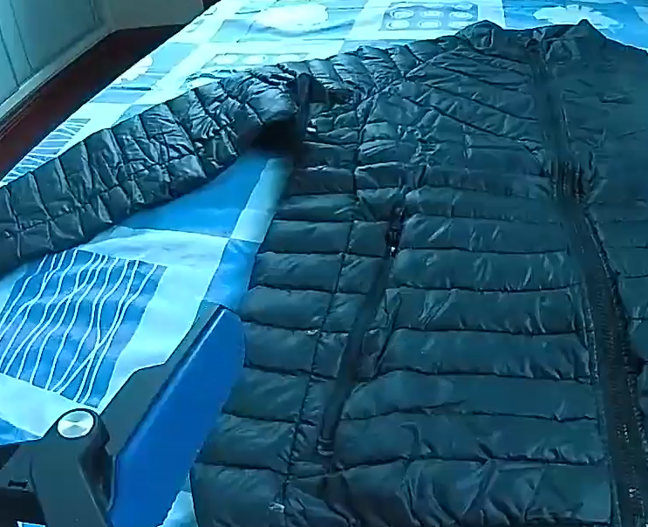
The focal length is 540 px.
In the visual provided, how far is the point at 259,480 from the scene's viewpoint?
283mm

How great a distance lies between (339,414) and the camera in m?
0.31

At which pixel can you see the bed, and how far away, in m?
[63,327], 0.410 m

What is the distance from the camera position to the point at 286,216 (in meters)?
0.45

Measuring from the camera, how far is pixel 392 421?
29.2 centimetres

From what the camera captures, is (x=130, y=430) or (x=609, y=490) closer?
(x=130, y=430)

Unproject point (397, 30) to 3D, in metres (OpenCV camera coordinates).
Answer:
(0.104, -0.356, 0.760)

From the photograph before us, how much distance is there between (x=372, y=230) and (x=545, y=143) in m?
0.20

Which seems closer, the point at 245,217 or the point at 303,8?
the point at 245,217

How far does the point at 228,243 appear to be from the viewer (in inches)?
17.93

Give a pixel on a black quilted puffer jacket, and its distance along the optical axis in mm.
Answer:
[499, 257], 375 mm

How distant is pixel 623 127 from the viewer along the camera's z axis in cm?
48.1

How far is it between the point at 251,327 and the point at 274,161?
21.2 cm

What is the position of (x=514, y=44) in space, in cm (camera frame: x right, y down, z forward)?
(24.5, -28.6, 62.8)

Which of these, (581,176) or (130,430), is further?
(581,176)

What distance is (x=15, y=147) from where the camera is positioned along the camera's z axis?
6.061 feet

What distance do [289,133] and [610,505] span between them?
42.2 centimetres

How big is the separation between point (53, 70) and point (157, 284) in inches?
83.25

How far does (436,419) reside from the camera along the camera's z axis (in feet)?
0.95
